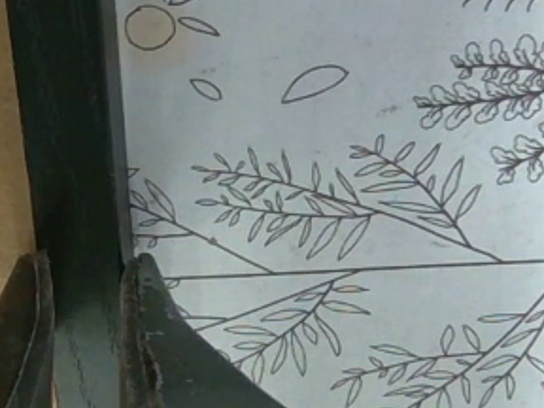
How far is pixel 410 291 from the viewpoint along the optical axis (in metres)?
0.16

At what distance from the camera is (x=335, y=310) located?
16.2cm

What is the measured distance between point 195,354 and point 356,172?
0.06 metres

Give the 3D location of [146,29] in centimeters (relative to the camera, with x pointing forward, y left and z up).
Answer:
(13.7, 2.1, 3.0)

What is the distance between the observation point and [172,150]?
0.15 metres

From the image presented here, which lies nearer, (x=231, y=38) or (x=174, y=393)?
(x=174, y=393)

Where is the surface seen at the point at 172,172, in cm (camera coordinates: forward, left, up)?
(14.8, 1.8, 0.6)

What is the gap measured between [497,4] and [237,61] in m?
0.04

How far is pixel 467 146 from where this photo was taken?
0.15 m

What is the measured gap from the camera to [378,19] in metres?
0.14

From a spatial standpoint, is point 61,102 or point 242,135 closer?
point 61,102

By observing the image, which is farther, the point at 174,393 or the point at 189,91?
the point at 189,91

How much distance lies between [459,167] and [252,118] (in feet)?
0.12

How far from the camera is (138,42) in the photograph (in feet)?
0.45

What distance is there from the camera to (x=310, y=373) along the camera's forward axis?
16.8 centimetres

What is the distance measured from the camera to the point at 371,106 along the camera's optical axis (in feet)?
0.47

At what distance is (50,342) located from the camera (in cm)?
10.6

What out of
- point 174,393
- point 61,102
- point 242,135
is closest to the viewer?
point 174,393

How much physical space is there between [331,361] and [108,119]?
0.230ft

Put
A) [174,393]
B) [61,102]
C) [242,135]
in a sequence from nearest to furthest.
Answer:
[174,393] → [61,102] → [242,135]

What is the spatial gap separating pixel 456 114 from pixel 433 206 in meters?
0.02

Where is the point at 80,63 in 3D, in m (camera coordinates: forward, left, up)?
(0.120, 0.029, 0.021)

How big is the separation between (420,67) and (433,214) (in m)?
0.03
